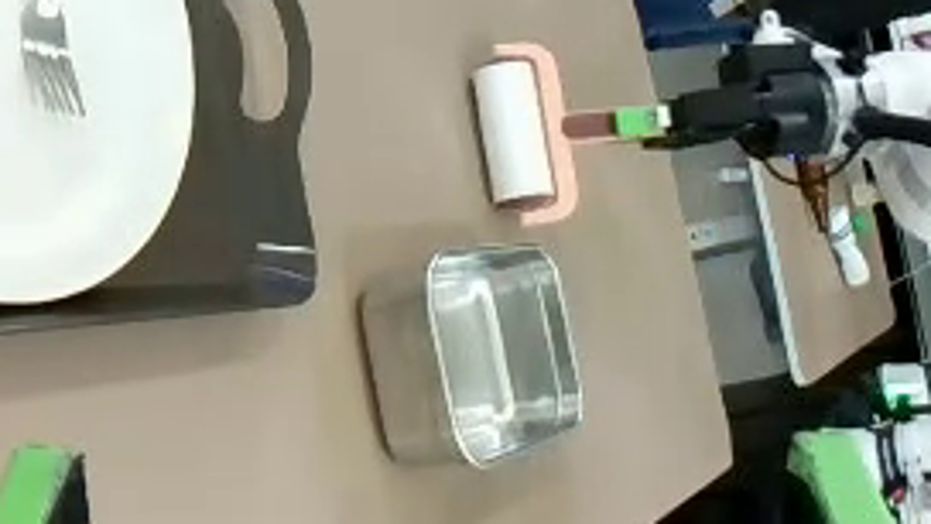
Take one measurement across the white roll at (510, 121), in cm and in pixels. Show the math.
Actual span ≈ 9.8 cm
Edges: (501, 63), (524, 199)
Span in pixels = √((524 - 501)² + (199 - 63)²) = 138 px
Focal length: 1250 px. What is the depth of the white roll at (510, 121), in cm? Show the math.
Distance from the camera = focal length · actual span / span in pixels = 1250 · 9.8 / 138 = 88.8 cm
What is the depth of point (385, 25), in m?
0.83
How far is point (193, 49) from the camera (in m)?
0.60
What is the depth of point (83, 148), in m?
0.53
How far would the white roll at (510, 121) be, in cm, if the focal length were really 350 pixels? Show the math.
Distance from the camera = focal length · actual span / span in pixels = 350 · 9.8 / 138 = 24.9 cm
